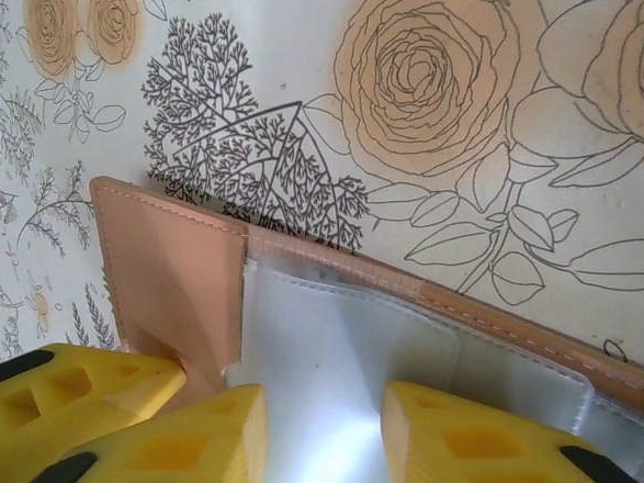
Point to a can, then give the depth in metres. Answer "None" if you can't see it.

None

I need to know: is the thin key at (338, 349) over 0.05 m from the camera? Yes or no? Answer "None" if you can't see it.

None

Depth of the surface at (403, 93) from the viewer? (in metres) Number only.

0.083

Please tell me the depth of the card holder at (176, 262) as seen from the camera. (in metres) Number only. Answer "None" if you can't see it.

0.122

